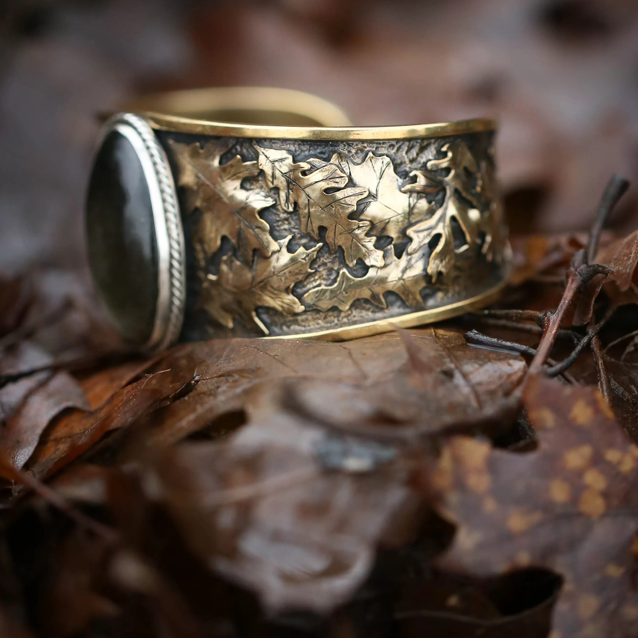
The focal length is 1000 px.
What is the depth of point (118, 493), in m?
0.102
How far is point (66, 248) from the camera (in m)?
0.220
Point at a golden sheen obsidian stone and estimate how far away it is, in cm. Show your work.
Pixel: (123, 238)
Opposite edges: (111, 132), (136, 344)
Apparent size = √((136 - 111)² + (344 - 132)²) = 213 px
Physical size ≈ 3.2 cm
Depth = focal length × physical size / apparent size = 1000 × 3.2 / 213 = 15.0 cm
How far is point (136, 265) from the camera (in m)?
0.150
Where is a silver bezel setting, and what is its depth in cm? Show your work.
Pixel: (160, 228)
Opposite edges: (142, 118), (174, 342)
Apparent size = √((174 - 142)² + (342 - 118)²) = 226 px
Physical size ≈ 3.3 cm
Depth = focal length × physical size / apparent size = 1000 × 3.3 / 226 = 14.6 cm
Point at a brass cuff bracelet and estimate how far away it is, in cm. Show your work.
Pixel: (289, 218)
Opposite edges: (87, 215), (504, 228)
Apparent size = √((504 - 87)² + (228 - 215)²) = 417 px
Physical size ≈ 6.1 cm
Depth = focal length × physical size / apparent size = 1000 × 6.1 / 417 = 14.6 cm
